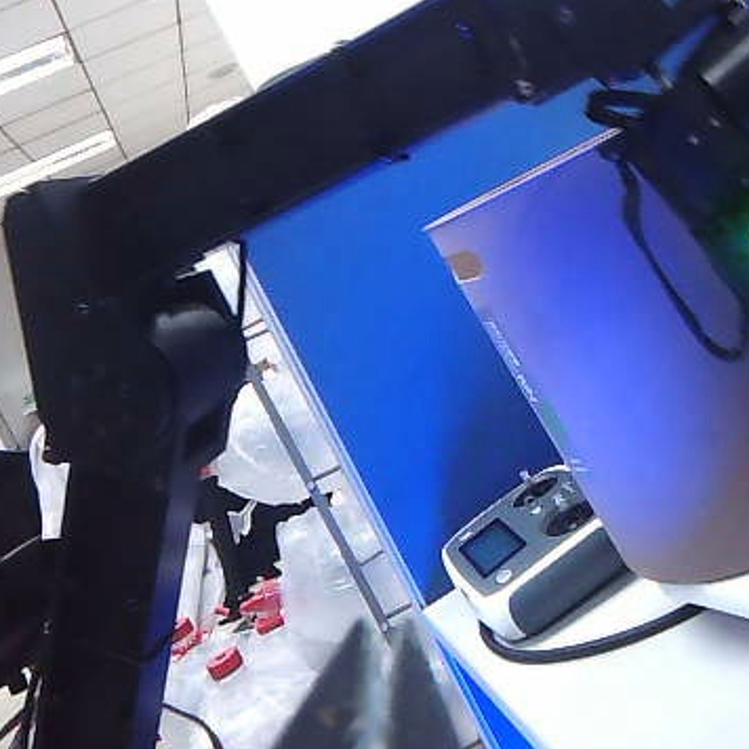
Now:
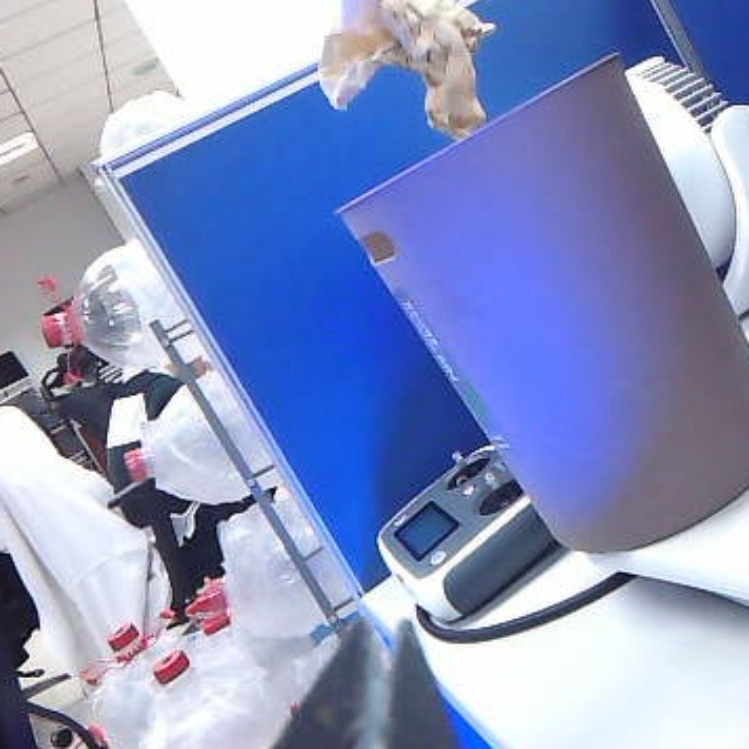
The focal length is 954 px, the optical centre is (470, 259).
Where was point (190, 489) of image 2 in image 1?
[252, 488]
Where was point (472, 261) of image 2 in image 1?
[558, 285]
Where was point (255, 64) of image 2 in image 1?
hidden
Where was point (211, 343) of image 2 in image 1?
[286, 345]
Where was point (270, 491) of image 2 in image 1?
[328, 495]
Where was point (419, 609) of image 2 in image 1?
[483, 625]
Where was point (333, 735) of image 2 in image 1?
on the gripper
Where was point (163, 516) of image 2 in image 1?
[222, 513]
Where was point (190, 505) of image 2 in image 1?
[247, 504]
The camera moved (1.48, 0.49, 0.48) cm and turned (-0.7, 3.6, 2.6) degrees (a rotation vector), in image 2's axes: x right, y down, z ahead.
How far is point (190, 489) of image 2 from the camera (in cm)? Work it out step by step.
Match in image 1: (252, 488)
Lens distortion: small
Corrected for the turn = (252, 488) rotated by (0.7, -3.6, -2.6) degrees = (199, 490)
Parallax in x = 199 - 190 = 9 px, too small to triangulate
Depth by eye ≈ 183.4 cm
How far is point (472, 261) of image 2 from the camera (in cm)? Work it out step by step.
Match in image 1: (558, 285)
Lens distortion: small
Corrected for the turn = (558, 285) rotated by (0.7, -3.6, -2.6) degrees = (499, 271)
Parallax in x = 499 - 472 = 27 px
Pixels from centre = 499 - 470 = 29 px
Depth = (focal length * move right - pixels from centre * move ahead) / parallax = (954 * 1.48 - 29 * 0.48) / 27 = (1411.92 - 13.92) / 27 = 1398 / 27 = 51.8 cm
